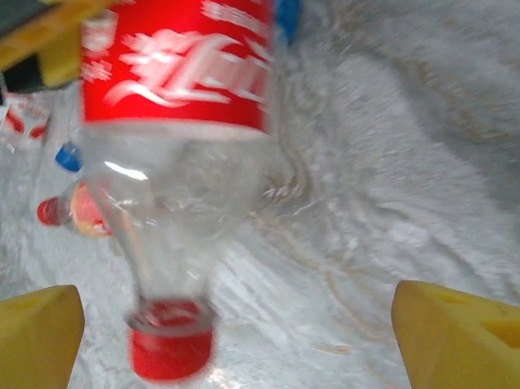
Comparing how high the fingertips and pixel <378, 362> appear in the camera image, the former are higher.
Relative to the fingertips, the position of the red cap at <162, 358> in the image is lower.
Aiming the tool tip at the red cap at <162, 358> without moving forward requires 2cm to the left and 4cm down.
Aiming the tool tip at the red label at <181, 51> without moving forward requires 2cm to the left and 6cm up.
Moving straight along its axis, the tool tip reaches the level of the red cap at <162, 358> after 1cm.
